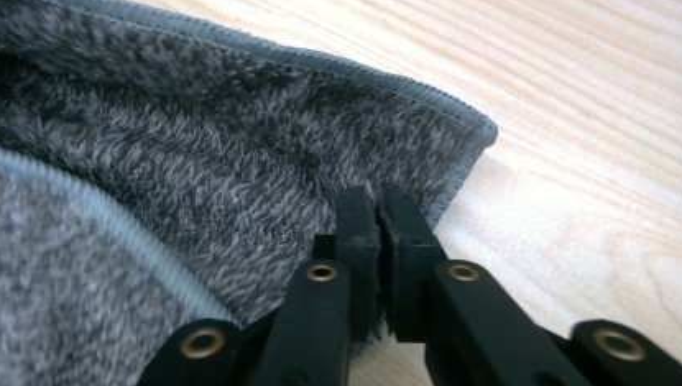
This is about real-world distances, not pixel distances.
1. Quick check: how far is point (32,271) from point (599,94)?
My estimate is 19.2 centimeters.
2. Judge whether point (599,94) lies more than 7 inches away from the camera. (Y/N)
N
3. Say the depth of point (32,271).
It's roughly 8.6 centimeters from the lens.
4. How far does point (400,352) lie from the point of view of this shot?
About 10.2 centimeters from the camera.
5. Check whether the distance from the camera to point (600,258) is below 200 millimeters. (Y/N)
Y
